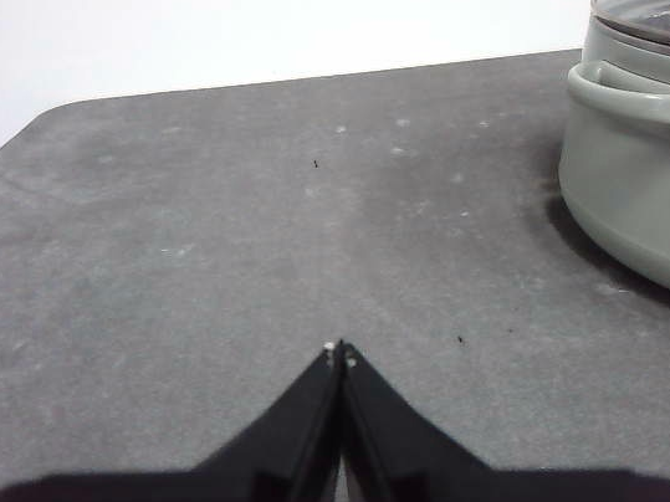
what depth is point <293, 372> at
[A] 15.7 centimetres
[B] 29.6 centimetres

B

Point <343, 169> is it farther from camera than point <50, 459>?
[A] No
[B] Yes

B

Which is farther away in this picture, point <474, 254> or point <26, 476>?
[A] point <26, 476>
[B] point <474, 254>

B

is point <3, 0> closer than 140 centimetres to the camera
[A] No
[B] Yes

B

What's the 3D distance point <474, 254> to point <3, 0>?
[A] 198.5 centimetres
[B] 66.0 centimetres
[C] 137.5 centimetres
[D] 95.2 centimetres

B

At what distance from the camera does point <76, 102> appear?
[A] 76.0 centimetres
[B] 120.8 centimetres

A

